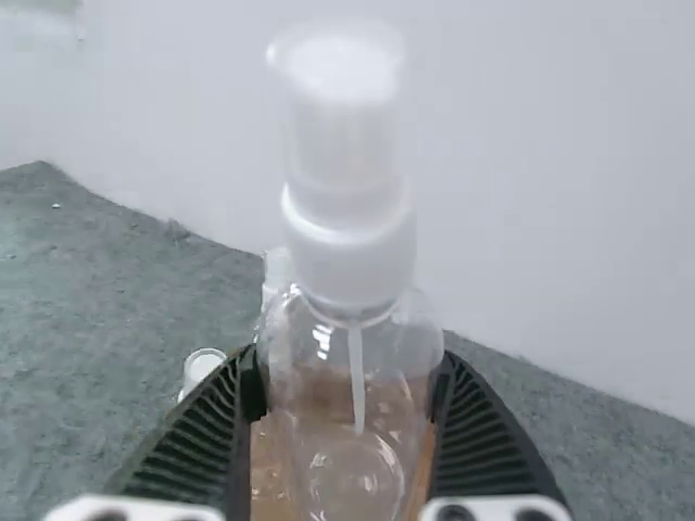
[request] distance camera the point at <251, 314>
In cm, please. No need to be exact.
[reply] 44 cm
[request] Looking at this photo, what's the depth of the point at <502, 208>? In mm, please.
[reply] 419 mm
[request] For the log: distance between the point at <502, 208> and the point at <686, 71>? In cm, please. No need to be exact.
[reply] 16 cm
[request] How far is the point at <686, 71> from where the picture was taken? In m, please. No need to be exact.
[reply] 0.30 m
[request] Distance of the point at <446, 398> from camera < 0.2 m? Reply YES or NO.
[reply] YES
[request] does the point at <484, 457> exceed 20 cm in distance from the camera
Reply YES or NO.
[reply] NO
